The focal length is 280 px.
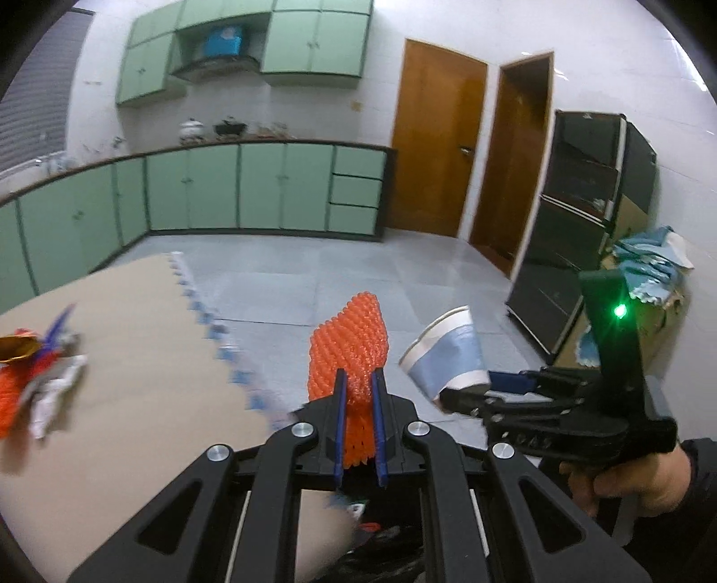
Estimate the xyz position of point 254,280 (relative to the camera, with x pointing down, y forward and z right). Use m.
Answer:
(-0.140, 1.434, -0.571)

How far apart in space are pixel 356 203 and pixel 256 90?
1.500 meters

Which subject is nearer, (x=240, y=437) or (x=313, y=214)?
(x=240, y=437)

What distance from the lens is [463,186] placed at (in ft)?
8.139

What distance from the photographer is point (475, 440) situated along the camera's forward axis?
2.450 ft

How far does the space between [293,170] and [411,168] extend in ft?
3.804

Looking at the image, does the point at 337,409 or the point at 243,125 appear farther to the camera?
the point at 243,125

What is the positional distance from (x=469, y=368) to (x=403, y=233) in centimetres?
247.5

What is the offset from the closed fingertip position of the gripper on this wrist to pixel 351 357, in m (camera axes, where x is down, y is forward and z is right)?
(-0.007, 0.016, -0.004)

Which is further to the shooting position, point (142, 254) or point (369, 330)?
point (142, 254)

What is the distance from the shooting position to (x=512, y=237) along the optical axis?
2.582 meters

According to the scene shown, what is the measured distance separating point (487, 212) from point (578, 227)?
1744 mm

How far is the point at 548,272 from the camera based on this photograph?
1.110 m

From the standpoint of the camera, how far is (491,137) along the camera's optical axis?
6.852ft

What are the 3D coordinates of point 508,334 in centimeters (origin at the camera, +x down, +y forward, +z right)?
(15.4, 129.2, 79.1)

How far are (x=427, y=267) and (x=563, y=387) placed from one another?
1789 mm

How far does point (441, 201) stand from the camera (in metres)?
2.546

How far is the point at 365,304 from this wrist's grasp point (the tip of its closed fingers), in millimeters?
72

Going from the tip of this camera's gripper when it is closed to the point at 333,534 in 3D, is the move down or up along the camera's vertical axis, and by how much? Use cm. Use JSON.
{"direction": "down", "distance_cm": 12.1}

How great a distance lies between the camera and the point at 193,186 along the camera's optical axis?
176.5 cm

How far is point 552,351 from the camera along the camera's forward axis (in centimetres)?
104.9

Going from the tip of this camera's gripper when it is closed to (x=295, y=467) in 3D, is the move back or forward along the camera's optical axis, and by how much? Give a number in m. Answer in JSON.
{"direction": "back", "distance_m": 0.068}

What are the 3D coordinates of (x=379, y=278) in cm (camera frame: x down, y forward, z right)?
(-16.3, 163.9, 12.3)

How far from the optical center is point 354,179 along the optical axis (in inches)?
74.73

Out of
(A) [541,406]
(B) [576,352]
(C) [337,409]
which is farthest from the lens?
(B) [576,352]

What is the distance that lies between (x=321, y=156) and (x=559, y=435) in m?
2.072

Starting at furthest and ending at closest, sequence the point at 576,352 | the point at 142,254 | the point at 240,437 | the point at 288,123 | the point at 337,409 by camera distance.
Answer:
the point at 288,123
the point at 142,254
the point at 576,352
the point at 240,437
the point at 337,409
